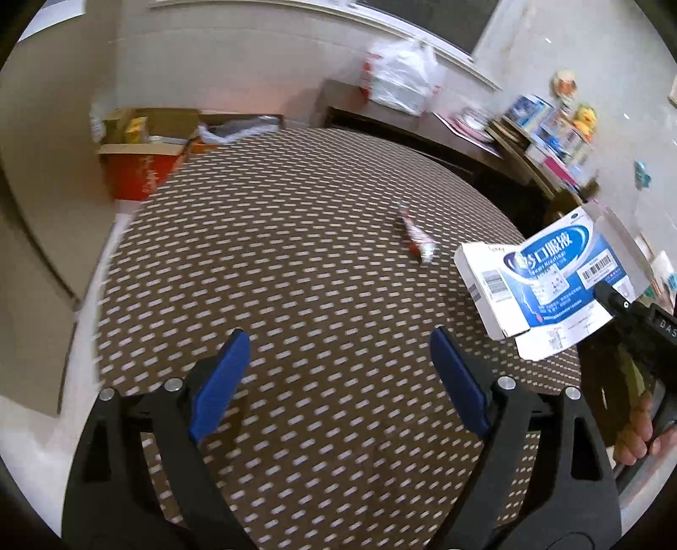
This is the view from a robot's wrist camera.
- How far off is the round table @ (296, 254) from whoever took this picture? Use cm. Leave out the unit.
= 19.9
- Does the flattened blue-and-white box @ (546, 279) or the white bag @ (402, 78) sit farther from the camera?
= white bag
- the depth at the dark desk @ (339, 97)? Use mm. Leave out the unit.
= 707
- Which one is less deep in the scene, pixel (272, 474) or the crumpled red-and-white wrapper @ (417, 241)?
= pixel (272, 474)
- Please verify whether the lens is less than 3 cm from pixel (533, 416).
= No
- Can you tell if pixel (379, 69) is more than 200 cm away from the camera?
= No
